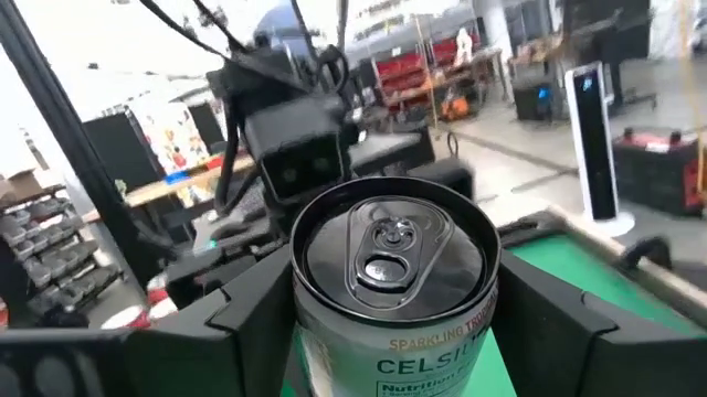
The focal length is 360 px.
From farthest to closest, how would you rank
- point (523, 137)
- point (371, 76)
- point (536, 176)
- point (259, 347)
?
point (371, 76)
point (523, 137)
point (536, 176)
point (259, 347)

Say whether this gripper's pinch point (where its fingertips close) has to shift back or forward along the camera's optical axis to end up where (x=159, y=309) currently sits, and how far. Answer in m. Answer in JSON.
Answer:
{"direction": "forward", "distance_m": 0.345}

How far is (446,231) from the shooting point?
0.10 meters

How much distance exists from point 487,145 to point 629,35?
180.4cm

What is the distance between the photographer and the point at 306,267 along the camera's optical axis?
91mm

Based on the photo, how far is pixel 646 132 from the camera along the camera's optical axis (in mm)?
2095

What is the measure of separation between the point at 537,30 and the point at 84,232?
566.1 cm

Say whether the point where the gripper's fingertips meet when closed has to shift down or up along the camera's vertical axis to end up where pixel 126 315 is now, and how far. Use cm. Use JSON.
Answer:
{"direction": "down", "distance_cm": 13.5}

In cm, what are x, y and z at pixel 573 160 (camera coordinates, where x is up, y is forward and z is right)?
(35.5, 317.7, 192.9)

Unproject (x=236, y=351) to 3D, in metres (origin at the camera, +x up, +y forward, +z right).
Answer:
(-0.027, 0.062, -0.021)

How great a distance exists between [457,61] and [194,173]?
161.99 inches

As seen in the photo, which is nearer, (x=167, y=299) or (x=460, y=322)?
(x=460, y=322)

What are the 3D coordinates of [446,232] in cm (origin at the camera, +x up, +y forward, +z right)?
(-0.9, 9.8, 2.4)

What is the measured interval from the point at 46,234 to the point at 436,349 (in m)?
4.45

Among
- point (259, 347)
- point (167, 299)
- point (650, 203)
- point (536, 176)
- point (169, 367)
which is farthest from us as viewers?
point (536, 176)

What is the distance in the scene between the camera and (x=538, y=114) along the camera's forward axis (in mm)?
4603

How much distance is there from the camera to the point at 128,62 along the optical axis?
4054 mm

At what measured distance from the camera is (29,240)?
3273mm

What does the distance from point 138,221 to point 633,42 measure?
4.88 meters

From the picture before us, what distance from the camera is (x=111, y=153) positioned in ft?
10.46

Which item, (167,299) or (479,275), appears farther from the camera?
(167,299)

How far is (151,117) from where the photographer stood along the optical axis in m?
3.31

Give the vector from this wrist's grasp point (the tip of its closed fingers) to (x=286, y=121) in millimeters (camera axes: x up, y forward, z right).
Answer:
(65, 101, -53)

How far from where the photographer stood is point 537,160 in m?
3.48

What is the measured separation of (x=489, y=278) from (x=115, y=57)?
503.5 centimetres

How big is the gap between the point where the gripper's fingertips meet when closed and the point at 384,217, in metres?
0.01
